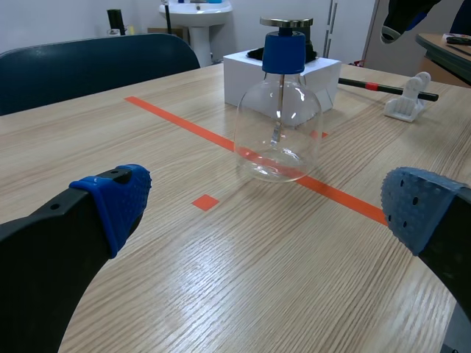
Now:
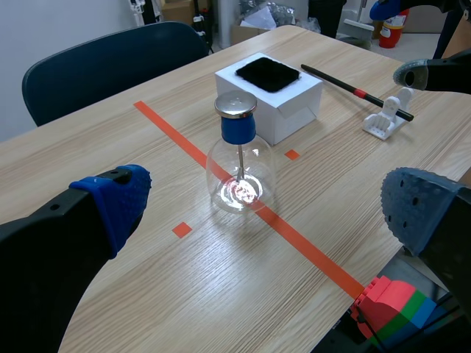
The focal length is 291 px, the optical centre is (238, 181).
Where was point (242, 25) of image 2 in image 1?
hidden
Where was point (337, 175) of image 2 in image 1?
[377, 148]
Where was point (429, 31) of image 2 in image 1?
hidden
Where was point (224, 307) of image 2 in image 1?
[291, 287]
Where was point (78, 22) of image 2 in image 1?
hidden
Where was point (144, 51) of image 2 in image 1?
[135, 57]
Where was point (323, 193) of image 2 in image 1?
[369, 163]
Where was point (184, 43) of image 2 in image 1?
[176, 55]
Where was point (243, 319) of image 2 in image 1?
[326, 300]
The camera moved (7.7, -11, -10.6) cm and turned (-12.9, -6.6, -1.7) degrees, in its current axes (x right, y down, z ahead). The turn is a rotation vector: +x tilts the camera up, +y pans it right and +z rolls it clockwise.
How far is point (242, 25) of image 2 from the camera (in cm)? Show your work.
Match in image 1: hidden, so can't triangulate
Depth by eye ≈ 215.7 cm
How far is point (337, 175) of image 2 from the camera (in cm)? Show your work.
Match in image 1: (377, 148)
Lens distortion: small
Without the rotation = (377, 148) rotated by (12.9, 6.6, 1.7) degrees = (432, 79)
Disparity in y = 79 - 175 = -96 px
Pixels from centre = 79 - 181 = -102 px
Depth = (focal length × move down - pixels from centre × move ahead) / disparity = (291 × (-11) - (-102) × (-10.6)) / (-96) = (-3201 - 1081.2) / (-96) = -4282.2 / (-96) = 44.6 cm
